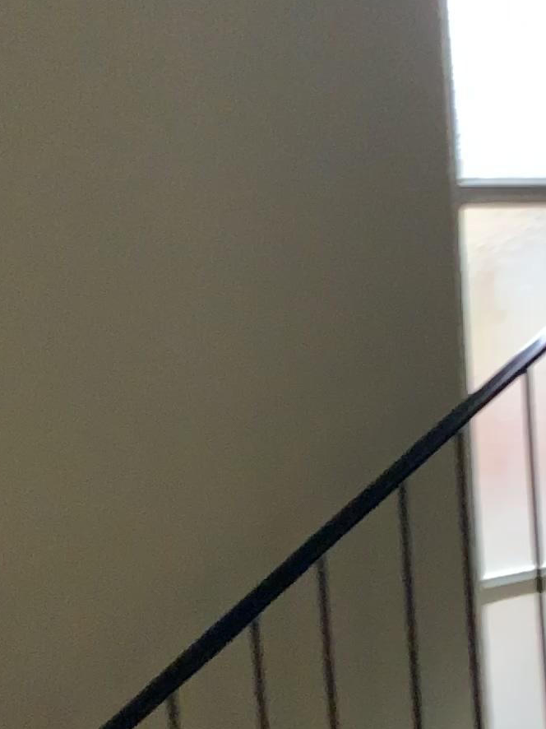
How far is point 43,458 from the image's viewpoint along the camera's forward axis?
6.82ft

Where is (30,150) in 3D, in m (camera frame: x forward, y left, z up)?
(2.09, 0.38, 0.33)

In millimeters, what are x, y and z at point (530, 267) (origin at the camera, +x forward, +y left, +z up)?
(2957, -579, 216)

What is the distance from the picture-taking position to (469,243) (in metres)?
2.89

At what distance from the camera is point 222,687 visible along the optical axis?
222cm

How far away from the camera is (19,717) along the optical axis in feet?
6.67

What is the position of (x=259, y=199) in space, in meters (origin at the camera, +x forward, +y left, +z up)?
(2.31, 0.02, 0.28)

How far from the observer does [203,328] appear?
2.24m

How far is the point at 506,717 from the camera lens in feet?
9.80

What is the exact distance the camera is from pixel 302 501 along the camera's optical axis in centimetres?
233

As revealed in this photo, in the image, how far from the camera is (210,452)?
88.1 inches

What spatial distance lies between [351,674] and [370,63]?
1.12 metres

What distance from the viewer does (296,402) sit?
233 cm
